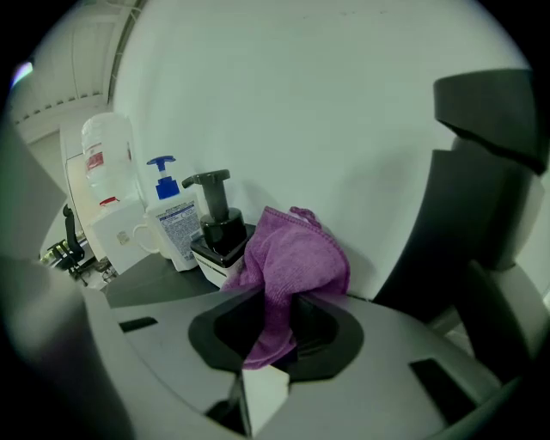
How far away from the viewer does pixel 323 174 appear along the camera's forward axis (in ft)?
0.348

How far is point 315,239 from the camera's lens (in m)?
0.100

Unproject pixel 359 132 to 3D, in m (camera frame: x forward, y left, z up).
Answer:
(0.079, -0.064, 0.067)

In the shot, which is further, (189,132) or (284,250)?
(189,132)

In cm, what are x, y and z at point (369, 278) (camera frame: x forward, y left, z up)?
(12.3, -10.5, -6.6)

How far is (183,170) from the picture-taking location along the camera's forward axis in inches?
7.82

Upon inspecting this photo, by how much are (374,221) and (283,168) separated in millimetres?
98

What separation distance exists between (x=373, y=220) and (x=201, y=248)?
0.580 ft

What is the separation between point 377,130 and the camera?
72mm

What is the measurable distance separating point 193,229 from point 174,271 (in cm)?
9.1

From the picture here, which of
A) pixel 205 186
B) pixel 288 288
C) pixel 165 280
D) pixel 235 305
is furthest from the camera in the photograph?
pixel 165 280

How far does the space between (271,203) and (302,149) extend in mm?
64

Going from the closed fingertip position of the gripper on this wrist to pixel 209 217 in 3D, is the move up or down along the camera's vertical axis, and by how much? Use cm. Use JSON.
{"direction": "up", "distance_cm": 5.5}

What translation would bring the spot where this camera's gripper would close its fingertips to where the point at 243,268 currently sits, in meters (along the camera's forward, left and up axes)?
(0.030, 0.030, -0.001)

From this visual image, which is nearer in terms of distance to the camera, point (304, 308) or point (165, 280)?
point (304, 308)

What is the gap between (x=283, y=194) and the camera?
0.133 meters

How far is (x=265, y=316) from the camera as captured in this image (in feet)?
0.295

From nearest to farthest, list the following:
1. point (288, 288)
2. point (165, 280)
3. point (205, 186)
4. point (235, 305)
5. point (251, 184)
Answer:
point (235, 305)
point (288, 288)
point (205, 186)
point (251, 184)
point (165, 280)

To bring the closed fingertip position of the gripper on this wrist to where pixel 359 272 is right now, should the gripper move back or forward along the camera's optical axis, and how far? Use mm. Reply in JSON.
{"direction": "forward", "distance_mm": 20}

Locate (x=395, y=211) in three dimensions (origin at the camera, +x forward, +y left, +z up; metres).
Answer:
(0.089, -0.103, 0.007)

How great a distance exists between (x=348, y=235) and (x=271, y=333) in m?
0.113

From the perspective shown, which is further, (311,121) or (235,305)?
(311,121)

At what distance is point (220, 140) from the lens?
0.453ft

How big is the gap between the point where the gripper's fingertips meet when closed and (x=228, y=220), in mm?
69

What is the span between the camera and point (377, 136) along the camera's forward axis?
7.4 centimetres

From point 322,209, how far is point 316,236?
3.2cm

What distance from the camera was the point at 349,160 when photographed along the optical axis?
0.092 metres
